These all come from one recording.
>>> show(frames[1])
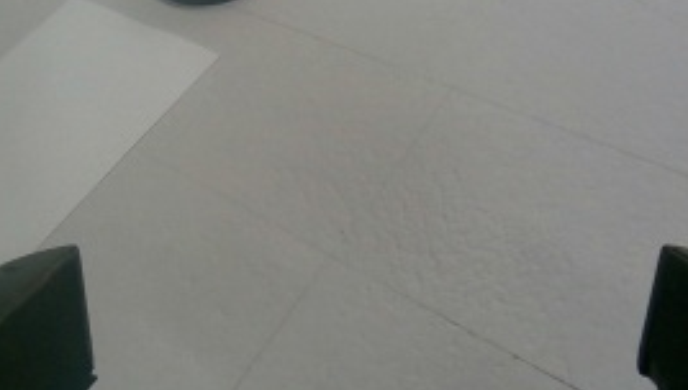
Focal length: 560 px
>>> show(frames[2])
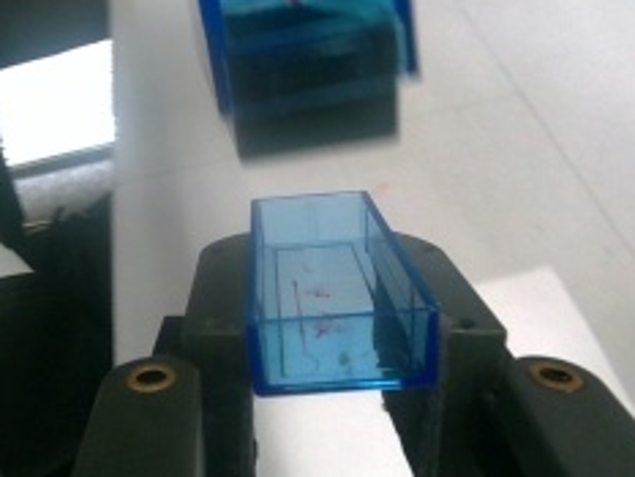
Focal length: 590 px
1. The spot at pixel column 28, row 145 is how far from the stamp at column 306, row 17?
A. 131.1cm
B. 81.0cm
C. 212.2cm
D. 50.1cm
A
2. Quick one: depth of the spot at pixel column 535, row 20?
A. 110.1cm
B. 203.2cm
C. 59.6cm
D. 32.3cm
D
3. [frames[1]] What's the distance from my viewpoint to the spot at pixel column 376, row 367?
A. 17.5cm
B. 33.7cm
A
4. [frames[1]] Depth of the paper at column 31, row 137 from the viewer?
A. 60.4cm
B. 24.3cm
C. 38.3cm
B
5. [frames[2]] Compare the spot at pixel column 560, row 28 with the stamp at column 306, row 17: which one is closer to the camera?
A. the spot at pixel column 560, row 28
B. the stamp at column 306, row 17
B
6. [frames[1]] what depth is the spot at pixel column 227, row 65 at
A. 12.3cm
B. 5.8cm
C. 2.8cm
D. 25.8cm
D
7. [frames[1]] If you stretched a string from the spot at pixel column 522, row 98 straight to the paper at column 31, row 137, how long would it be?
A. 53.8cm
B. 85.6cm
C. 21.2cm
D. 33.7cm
C
